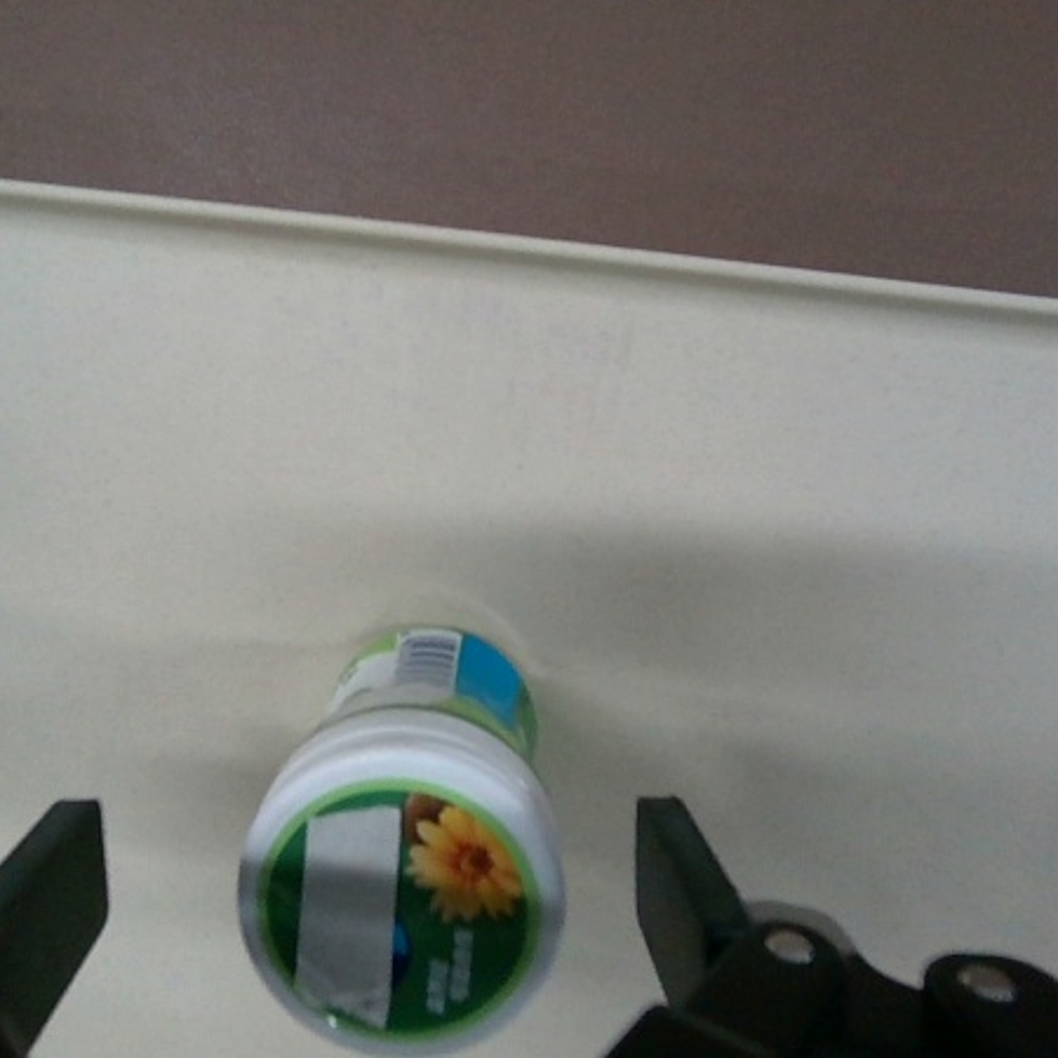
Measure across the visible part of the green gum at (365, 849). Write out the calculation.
Real size ≈ 5.4 cm
Opposite edges: (238, 872), (550, 816)
Size in the image = √((550 − 238)² + (872 − 816)²) = 317 px
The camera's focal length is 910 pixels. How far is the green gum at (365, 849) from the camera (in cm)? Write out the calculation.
Depth = focal length × real size ÷ size in the image = 910 × 5.4 ÷ 317 = 15.5 cm
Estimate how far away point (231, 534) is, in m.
0.231
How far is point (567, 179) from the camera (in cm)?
21.7
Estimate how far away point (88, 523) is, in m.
0.233
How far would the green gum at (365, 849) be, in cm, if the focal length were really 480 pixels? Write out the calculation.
Depth = focal length × real size ÷ size in the image = 480 × 5.4 ÷ 317 = 8.2 cm
